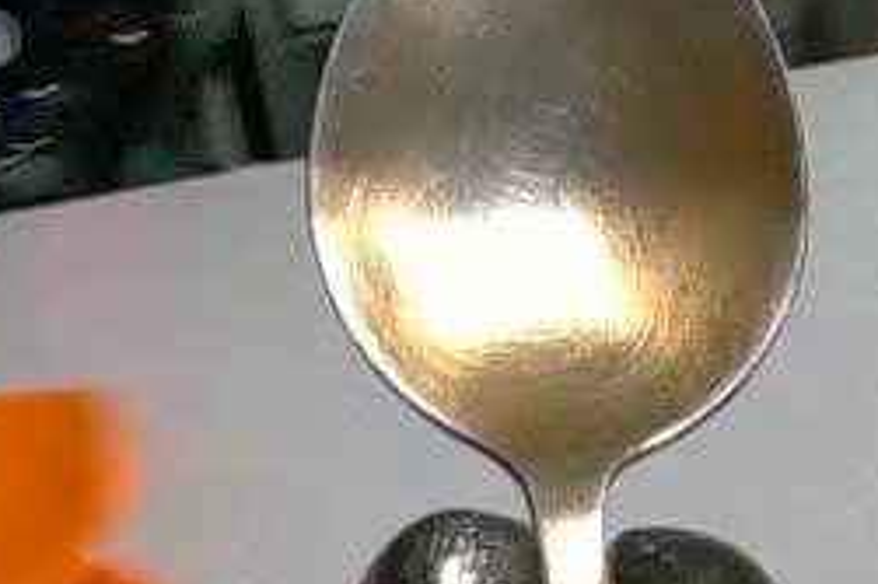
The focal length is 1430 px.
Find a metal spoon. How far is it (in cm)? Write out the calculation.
Position in the image: (561, 162)
Edges: (391, 380), (800, 158)
Apparent span = sqrt((800 - 391)^2 + (380 - 158)^2) = 465 px
Physical span ≈ 3.9 cm
Depth = focal length * physical span / apparent span = 1430 * 3.9 / 465 = 12.0 cm
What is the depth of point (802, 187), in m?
0.117
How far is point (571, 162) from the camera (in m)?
0.117
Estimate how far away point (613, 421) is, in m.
0.111
